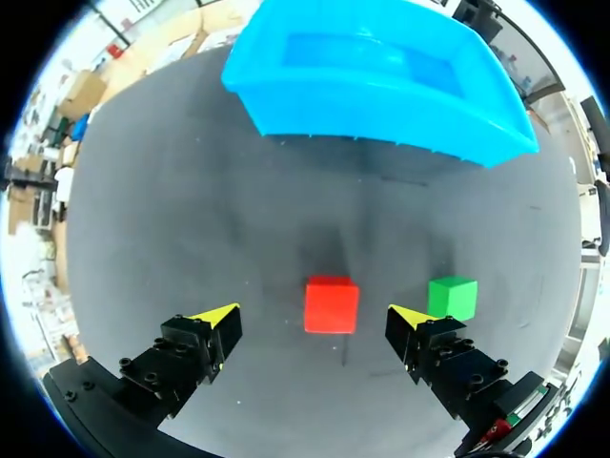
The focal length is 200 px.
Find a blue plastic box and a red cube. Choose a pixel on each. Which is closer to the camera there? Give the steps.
Blue plastic box: at (391, 71), depth ≈ 14.2 cm
Red cube: at (331, 296), depth ≈ 11.0 cm
Depths: 11.0 < 14.2
Closer: red cube
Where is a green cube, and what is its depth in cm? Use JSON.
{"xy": [452, 295], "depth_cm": 11.0}
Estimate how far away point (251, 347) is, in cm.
13.6
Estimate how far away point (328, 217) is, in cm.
14.0
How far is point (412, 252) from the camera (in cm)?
13.9
